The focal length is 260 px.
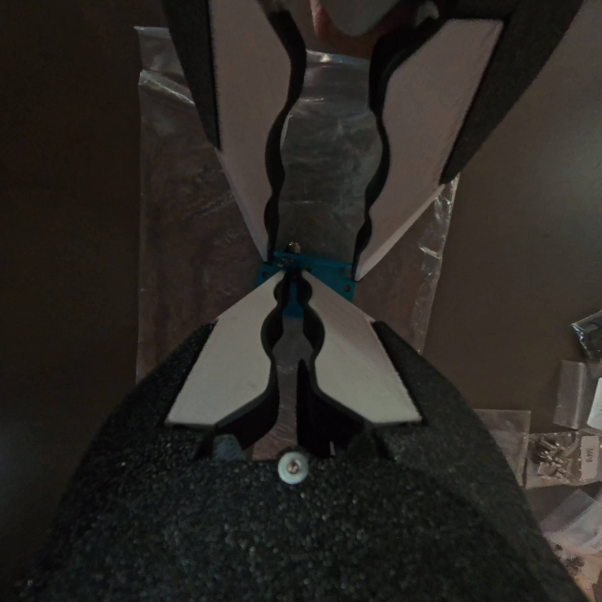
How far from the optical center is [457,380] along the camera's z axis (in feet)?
0.56

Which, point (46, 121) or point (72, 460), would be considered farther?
point (72, 460)

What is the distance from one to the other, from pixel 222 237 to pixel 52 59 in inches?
5.02

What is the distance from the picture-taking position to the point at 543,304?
16.2 centimetres

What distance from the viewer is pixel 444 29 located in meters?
0.06

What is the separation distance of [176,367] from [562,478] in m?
0.25

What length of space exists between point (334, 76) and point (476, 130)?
3.91 inches

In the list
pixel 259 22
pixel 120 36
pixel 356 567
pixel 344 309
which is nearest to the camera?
pixel 356 567

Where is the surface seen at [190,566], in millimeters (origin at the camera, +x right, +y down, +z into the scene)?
(-17, 40, 40)

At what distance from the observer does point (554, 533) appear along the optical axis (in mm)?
184

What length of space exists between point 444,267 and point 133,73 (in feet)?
0.67

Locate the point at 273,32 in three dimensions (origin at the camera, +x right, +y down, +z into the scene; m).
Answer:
(-0.007, -0.072, 0.070)

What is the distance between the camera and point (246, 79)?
80mm

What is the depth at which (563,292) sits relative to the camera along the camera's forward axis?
0.16 metres

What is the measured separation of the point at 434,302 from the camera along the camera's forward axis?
0.529 feet

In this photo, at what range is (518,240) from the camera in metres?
0.16

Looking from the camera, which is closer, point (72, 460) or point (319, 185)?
point (319, 185)

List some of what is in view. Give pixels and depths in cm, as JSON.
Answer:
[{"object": "screw", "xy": [293, 247], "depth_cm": 15.0}, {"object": "bracket", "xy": [322, 261], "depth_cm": 14.6}]
